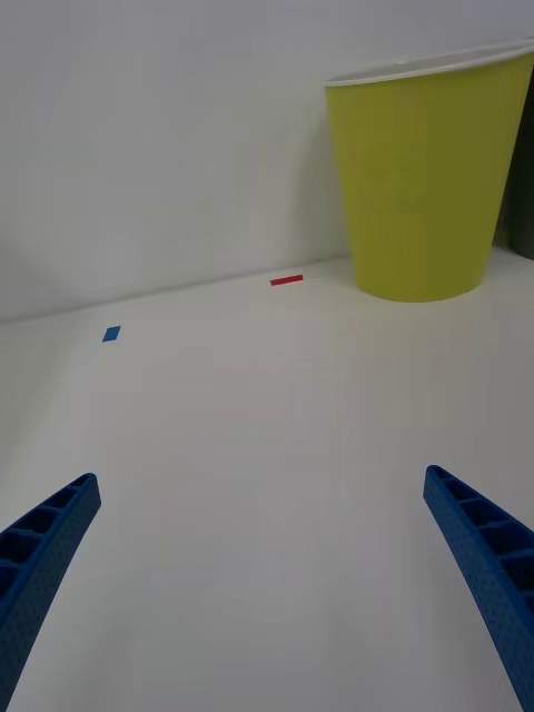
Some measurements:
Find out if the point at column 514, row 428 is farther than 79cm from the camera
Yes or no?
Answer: No.
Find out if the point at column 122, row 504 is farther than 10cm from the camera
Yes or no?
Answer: Yes.
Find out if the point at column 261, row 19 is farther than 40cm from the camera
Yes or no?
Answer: Yes.
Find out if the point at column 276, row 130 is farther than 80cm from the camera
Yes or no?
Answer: No.
